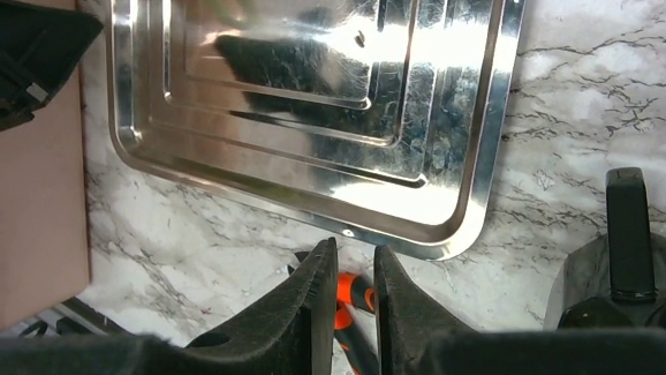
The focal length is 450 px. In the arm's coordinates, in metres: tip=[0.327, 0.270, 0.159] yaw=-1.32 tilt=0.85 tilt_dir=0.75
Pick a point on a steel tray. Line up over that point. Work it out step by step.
Steel tray: at (311, 73)
Spot straight below the gripper: (472, 197)
Gap right in the picture ≈ -0.115 m
Gap up in the picture ≈ 0.078 m
Picture right, in the arm's axes = (cos(yaw), sin(yaw)) = (cos(-1.32), sin(-1.32)) = (0.248, -0.969)
Picture up, in the arm's axes = (-sin(yaw), cos(yaw)) = (0.969, 0.248)
Move = gap right · picture right + gap up · picture up = -0.115 · (0.248, -0.969) + 0.078 · (0.969, 0.248) = (0.047, 0.131) m
Target = tip + move = (0.327, 0.270) + (0.047, 0.131) = (0.374, 0.401) m
Length of the move = √(0.047² + 0.131²) = 0.139 m
Already lined up (within 0.02 m)? 0.139 ≥ 0.02, so no
